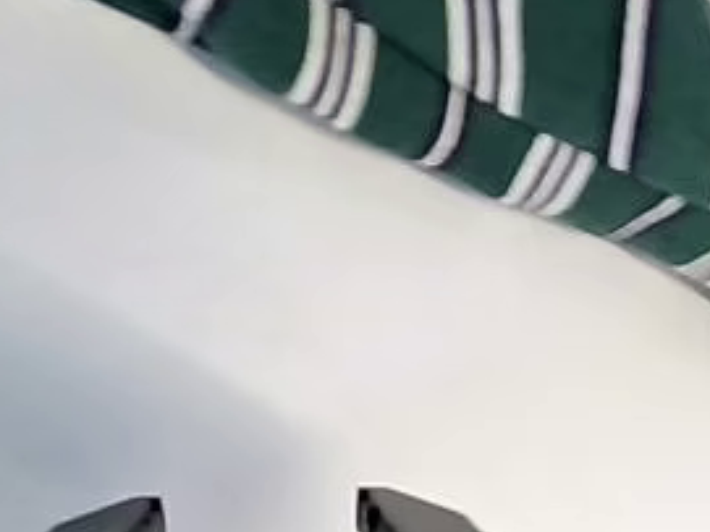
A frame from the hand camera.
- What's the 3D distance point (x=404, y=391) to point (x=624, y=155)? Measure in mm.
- 57 millimetres
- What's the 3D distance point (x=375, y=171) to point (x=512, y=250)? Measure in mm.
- 35 millimetres
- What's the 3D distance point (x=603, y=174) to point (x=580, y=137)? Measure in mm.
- 9 millimetres
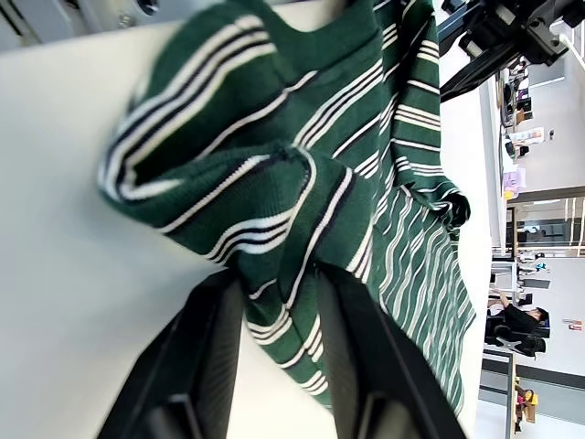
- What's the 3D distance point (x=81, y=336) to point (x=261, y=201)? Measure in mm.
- 62 millimetres
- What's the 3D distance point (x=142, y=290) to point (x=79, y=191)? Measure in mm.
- 31 millimetres
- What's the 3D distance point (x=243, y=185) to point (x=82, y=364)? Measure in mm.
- 66 millimetres
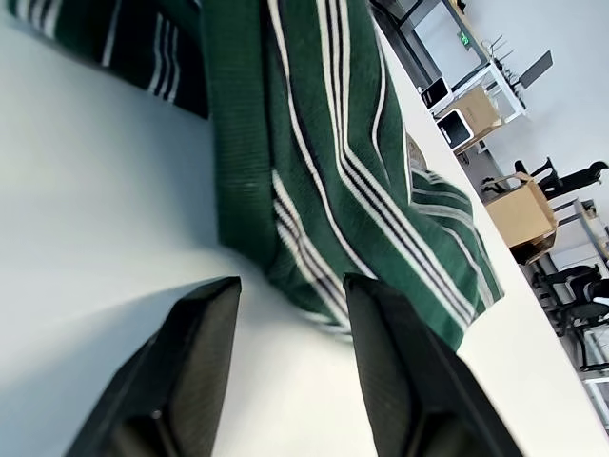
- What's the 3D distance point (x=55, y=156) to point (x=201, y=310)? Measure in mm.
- 70 millimetres
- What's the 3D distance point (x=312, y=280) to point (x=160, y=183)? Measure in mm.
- 68 millimetres
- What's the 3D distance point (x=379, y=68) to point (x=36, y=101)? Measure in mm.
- 143 millimetres
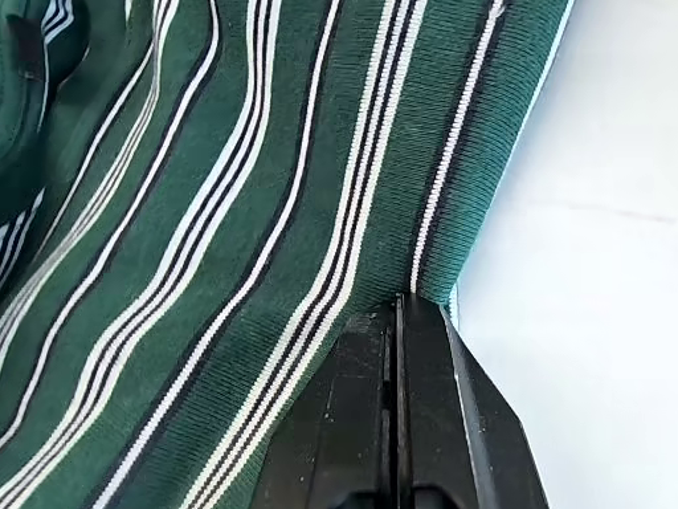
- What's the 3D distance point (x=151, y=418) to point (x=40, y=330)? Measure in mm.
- 81 millimetres
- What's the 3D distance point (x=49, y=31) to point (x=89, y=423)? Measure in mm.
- 191 millimetres
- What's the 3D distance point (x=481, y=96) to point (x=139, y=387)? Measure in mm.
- 115 millimetres
